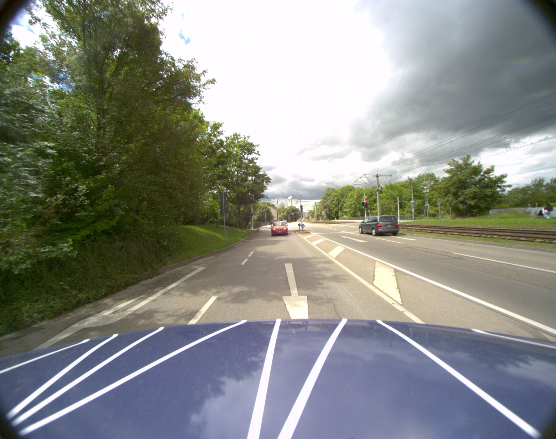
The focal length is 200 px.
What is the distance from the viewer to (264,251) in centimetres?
1085

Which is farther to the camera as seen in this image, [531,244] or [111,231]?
[531,244]

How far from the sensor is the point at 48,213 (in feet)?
15.1

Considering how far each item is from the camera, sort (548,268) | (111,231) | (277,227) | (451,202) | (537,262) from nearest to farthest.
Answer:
(111,231) < (548,268) < (537,262) < (277,227) < (451,202)

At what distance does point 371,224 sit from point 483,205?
78.8 ft

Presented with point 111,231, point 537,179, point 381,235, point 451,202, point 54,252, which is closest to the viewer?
point 54,252

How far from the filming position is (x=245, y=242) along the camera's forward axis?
16130mm

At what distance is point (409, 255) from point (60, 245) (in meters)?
11.2

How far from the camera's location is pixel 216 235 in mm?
16540

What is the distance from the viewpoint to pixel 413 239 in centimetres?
1333

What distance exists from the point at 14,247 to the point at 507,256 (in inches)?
547

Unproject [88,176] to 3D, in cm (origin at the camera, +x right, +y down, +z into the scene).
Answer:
(-578, -137, 591)

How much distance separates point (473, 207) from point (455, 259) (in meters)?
30.5

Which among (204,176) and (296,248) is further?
(296,248)

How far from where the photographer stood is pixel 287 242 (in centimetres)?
1436

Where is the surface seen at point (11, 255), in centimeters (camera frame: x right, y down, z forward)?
(-491, 62, 358)

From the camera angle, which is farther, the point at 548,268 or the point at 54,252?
the point at 548,268

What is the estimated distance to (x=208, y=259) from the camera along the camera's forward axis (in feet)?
30.1

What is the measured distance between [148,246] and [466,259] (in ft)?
37.2

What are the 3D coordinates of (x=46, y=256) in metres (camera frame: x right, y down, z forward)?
(-4.64, 0.68, 3.89)

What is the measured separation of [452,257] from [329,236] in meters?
10.8

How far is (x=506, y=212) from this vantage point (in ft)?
84.1

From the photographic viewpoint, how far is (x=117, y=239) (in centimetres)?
604
